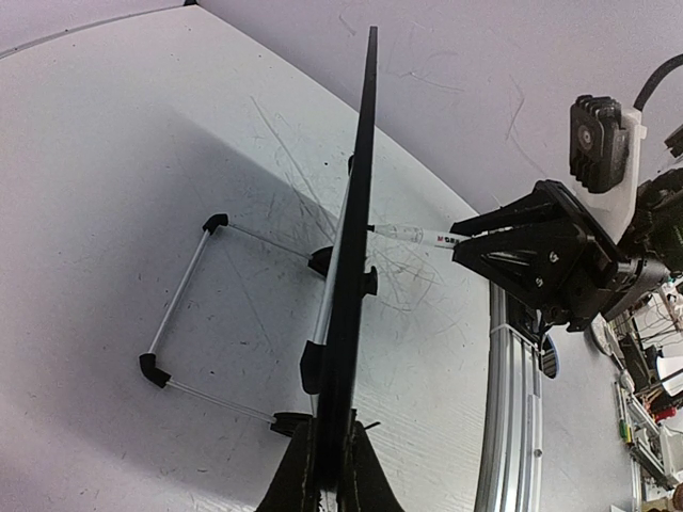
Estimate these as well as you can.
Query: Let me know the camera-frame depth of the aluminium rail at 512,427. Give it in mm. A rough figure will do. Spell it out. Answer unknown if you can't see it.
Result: three hundred fifty-nine millimetres
